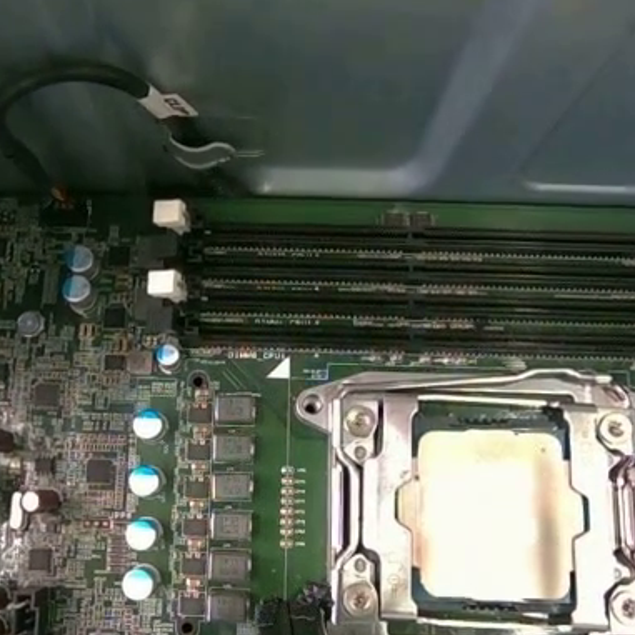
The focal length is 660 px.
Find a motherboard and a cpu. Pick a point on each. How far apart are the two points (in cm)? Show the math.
Motherboard: pixel (54, 460), depth ≈ 18.4 cm
Cpu: pixel (497, 510), depth ≈ 17.2 cm
Difference across the image ≈ 12.0 cm
Depth difference = 18.4 − 17.2 = 1.2 cm
Total distance = √(difference across the image² + depth difference²) = √(12.0² + 1.2²) = 12.1 cm
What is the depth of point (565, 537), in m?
0.171
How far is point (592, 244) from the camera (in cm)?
19.3
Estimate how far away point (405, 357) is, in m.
0.189
